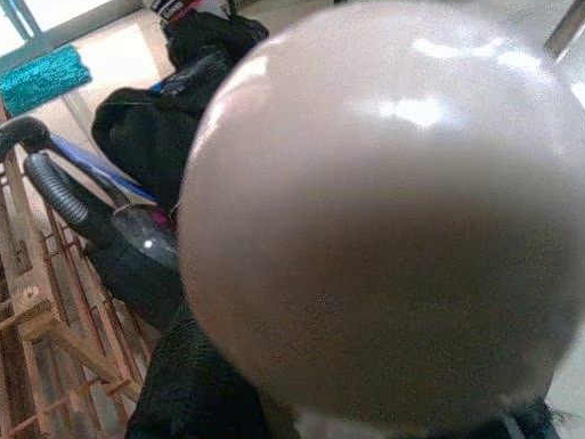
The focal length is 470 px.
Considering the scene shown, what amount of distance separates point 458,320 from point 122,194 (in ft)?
2.567

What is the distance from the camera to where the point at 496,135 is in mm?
50

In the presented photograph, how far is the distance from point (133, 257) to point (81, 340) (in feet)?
0.770

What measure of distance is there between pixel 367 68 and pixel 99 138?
877mm

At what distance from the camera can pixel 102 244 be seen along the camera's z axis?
708mm

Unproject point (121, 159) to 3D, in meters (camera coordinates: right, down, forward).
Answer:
(-0.302, -0.106, 0.811)

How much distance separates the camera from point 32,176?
2.195ft

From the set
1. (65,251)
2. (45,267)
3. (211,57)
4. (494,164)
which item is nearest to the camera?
(494,164)

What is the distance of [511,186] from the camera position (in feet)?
0.162

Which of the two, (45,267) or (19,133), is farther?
(19,133)

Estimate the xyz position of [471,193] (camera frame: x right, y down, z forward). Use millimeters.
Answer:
(18, -3, 49)

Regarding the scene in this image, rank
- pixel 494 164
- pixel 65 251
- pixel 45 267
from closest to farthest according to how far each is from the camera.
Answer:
pixel 494 164 → pixel 45 267 → pixel 65 251

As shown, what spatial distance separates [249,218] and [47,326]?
0.465 m

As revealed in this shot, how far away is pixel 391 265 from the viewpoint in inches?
1.97

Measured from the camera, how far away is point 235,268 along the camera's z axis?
0.185 feet

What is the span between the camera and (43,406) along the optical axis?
58.4 centimetres

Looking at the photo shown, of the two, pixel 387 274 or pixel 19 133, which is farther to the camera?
pixel 19 133

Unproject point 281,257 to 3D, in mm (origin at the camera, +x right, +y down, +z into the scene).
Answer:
(-1, 4, 53)

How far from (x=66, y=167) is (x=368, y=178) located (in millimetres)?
800

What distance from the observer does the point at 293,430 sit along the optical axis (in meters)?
0.067

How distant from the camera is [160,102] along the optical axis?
833mm

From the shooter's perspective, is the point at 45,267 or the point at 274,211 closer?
the point at 274,211
